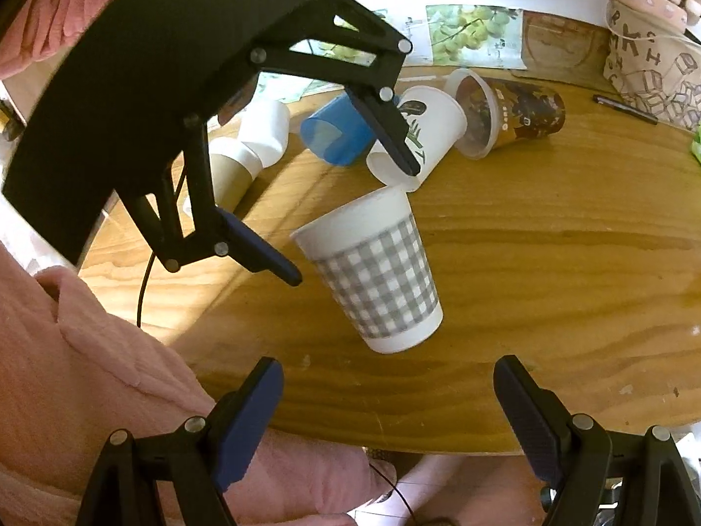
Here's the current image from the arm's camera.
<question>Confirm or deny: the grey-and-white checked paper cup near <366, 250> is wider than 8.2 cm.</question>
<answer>no</answer>
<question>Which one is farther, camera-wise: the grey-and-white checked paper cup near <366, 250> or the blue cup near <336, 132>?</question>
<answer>the blue cup</answer>
